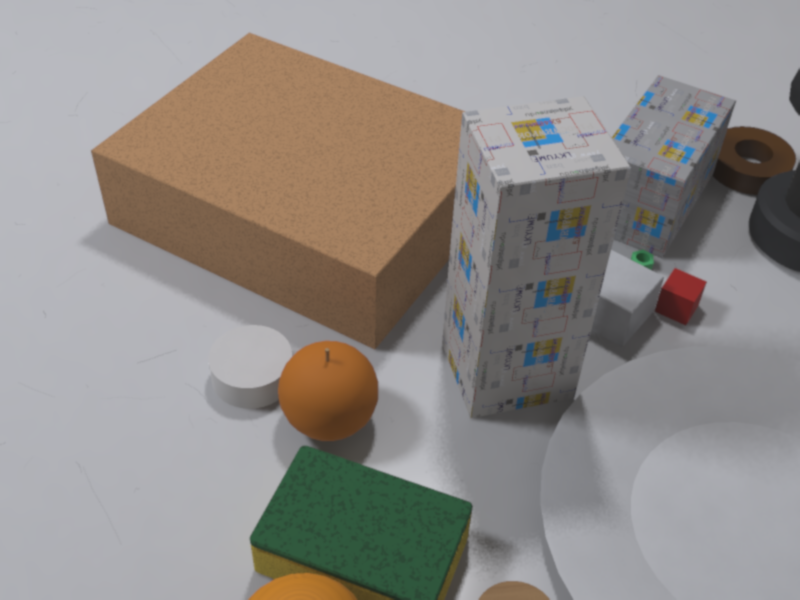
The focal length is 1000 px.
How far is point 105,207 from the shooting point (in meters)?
0.77

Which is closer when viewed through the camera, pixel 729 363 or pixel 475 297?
pixel 475 297

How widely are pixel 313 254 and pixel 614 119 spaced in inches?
14.38

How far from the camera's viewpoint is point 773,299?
74.9 centimetres

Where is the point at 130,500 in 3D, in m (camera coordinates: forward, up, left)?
(0.613, -0.123, 0.165)

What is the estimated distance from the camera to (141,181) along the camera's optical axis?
0.72 metres

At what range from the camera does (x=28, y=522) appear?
60.1 centimetres

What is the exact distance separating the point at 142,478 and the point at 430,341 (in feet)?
0.71

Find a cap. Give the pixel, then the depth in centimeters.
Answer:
(248, 365), 66.2 centimeters

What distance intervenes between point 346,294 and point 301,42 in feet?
1.28

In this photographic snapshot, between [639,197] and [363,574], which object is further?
[639,197]

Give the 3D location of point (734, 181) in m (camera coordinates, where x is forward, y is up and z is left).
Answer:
(0.831, 0.098, -0.277)

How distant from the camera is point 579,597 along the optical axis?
561 mm

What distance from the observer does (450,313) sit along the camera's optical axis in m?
0.67

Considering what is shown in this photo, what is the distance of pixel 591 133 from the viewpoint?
1.817ft

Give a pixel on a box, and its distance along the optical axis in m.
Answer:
(293, 183), 0.712 m

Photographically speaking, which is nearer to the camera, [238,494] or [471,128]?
[471,128]

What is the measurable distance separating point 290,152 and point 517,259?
24.2 cm

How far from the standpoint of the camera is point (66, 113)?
884mm
